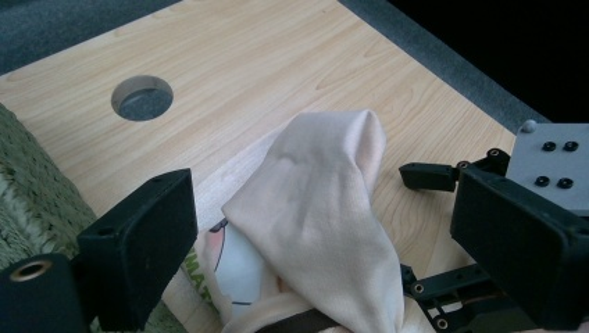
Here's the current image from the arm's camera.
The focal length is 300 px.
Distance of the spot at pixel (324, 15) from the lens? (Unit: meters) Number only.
0.343

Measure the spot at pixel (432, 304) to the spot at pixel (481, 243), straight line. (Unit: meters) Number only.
0.110

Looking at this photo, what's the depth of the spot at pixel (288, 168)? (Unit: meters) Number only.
0.165

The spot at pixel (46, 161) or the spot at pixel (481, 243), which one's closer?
spot at pixel (481, 243)

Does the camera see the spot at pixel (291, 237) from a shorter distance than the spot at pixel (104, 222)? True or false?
False

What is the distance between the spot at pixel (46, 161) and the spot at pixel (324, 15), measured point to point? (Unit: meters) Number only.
0.298

